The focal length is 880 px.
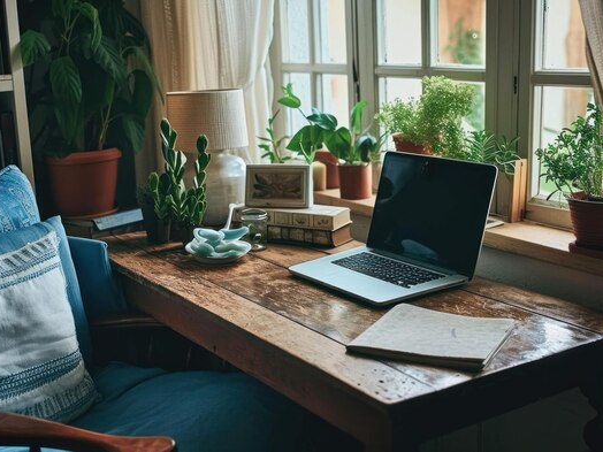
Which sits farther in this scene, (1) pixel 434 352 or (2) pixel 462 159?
(2) pixel 462 159

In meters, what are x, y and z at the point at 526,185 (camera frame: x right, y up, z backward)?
(0.57, 0.10, -2.25)

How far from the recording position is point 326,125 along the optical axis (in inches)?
103

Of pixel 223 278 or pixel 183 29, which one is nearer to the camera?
pixel 223 278

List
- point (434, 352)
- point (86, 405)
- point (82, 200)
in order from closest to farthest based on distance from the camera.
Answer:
1. point (434, 352)
2. point (86, 405)
3. point (82, 200)

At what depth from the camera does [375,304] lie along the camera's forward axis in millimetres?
1871

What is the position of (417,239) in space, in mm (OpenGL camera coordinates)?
(276, -33, -2104)

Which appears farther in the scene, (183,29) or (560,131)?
(183,29)

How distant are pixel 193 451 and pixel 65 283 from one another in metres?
0.56

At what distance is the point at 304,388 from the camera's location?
5.45 ft

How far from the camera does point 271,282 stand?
6.89 ft

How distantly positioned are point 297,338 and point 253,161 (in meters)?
1.33

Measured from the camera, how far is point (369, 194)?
8.75 feet

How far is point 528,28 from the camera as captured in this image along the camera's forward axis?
2.14 meters

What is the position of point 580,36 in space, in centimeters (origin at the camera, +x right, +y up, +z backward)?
(65, 44, -205)

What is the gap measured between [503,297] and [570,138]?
379 mm

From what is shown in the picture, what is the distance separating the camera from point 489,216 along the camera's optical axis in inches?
90.6

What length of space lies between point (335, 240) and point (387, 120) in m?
0.39

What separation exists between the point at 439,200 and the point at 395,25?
770 millimetres

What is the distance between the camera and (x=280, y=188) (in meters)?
2.49

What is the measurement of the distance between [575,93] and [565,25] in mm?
161

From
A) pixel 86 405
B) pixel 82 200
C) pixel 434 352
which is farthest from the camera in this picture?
pixel 82 200

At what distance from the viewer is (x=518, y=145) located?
7.37ft
